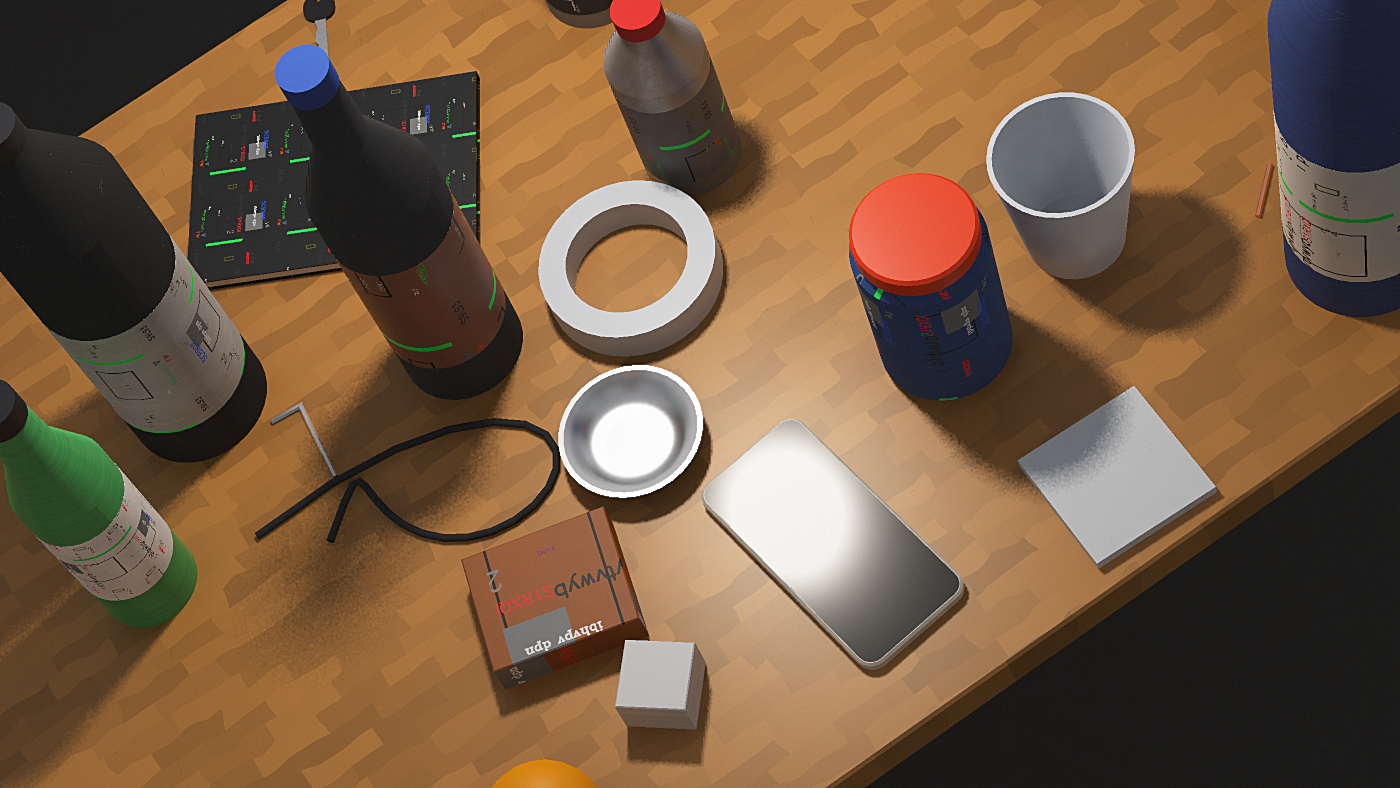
the box at (554, 598) depth estimate:
166 cm
camera range to point (665, 296):
174 cm
measured depth of the hex key at (312, 432):
177 cm
the cup at (1063, 176) depth estimate:
172 cm
measured depth of point (835, 598):
164 cm
